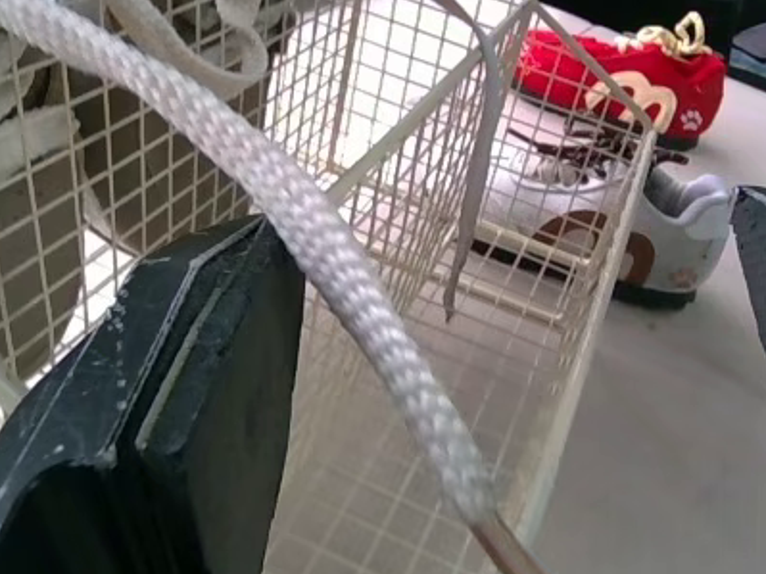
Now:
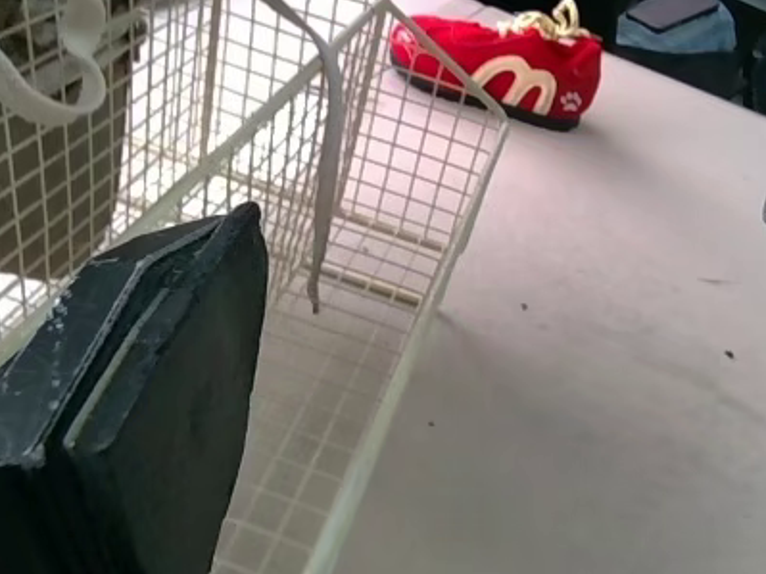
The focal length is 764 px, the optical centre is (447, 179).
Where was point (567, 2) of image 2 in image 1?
[692, 17]
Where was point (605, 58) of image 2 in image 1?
[725, 77]
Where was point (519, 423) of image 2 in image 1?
[660, 446]
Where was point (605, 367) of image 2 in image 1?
[747, 393]
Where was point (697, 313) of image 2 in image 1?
out of view
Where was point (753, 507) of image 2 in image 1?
out of view
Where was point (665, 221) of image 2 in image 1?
out of view
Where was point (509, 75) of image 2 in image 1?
[627, 93]
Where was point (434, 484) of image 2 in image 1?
[577, 505]
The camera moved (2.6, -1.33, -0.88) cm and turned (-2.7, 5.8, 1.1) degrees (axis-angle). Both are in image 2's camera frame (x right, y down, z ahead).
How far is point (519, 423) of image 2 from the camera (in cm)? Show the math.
Match in image 1: (660, 446)
Lens distortion: small
Corrected for the turn = (660, 446) rotated by (2.7, -5.8, -1.1) degrees = (581, 397)
Parallax in x = 581 - 519 = 62 px
Pixels from centre = 581 - 447 = 134 px
Depth = (focal length * move right - pixels from centre * move ahead) / parallax = (764 * 2.6 - 134 * (-0.88)) / 62 = (1986.4 - (-117.92)) / 62 = 2104.32 / 62 = 33.9 cm
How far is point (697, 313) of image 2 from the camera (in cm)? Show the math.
Match in image 1: out of view, so can't triangulate
Depth: about 42.6 cm
